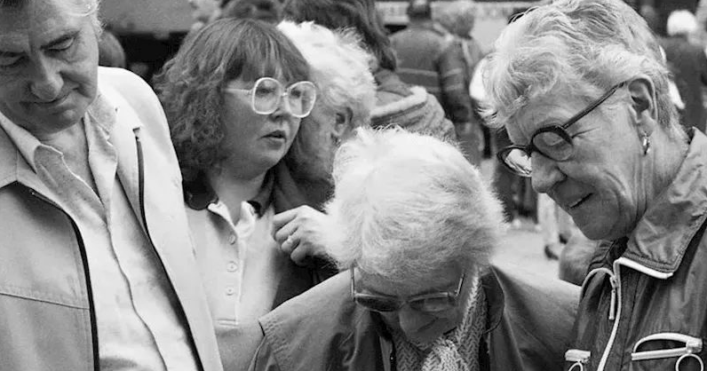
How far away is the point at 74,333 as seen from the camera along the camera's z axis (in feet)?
8.39

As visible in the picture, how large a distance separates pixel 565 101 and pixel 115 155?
94 centimetres

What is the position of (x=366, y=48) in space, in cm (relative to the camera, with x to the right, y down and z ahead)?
(4, -47, 514)

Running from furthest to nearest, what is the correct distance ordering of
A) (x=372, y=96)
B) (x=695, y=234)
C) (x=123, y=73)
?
1. (x=372, y=96)
2. (x=123, y=73)
3. (x=695, y=234)

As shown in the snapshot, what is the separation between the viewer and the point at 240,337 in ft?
10.5

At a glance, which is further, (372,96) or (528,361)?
(372,96)

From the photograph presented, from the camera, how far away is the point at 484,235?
8.19 ft

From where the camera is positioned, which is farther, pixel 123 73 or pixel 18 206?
pixel 123 73

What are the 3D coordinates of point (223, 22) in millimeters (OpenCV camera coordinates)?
(-303, -379, 3515)

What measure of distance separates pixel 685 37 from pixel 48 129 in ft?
32.8

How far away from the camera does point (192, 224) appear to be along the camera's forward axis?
331 cm

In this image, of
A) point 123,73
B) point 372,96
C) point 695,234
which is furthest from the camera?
point 372,96

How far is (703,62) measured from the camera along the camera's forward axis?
11869mm

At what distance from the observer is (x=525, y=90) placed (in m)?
2.30

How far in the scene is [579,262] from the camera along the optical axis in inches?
166

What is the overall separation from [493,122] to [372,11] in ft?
9.20

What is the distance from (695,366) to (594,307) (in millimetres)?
283

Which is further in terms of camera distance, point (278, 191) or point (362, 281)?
point (278, 191)

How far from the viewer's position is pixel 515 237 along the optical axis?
38.7ft

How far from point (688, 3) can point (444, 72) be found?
12.8m

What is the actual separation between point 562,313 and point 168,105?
1200 millimetres

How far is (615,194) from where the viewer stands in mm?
2285

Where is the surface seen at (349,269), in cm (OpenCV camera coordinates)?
(-1, 14, 257)
